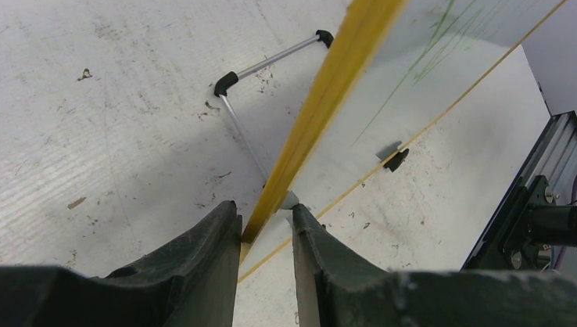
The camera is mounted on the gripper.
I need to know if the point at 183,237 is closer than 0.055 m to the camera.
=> no
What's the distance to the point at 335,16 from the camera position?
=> 0.382 m
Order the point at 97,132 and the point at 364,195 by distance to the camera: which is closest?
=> the point at 97,132
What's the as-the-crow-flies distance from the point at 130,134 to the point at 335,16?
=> 0.258 m
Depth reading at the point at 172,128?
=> 0.269 m
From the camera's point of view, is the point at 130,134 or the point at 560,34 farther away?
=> the point at 560,34
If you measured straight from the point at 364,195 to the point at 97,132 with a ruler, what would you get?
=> 0.273 m
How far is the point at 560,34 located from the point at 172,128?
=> 0.746 m
